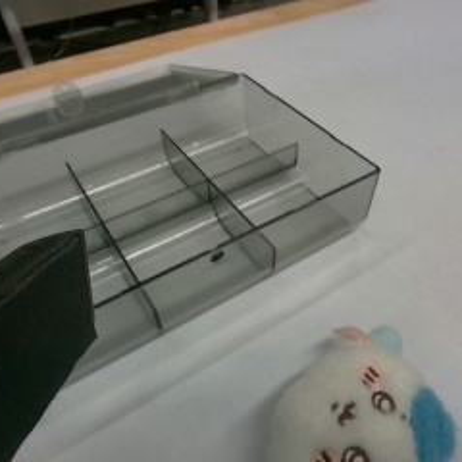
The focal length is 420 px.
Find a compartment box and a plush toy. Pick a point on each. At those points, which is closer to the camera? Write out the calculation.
Compartment box: pixel (166, 158), depth ≈ 26.9 cm
Plush toy: pixel (359, 410), depth ≈ 13.1 cm
Compare the depths: 13.1 < 26.9
Closer: plush toy
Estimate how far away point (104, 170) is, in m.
0.25
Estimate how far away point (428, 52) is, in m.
0.40
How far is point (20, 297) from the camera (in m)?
0.06
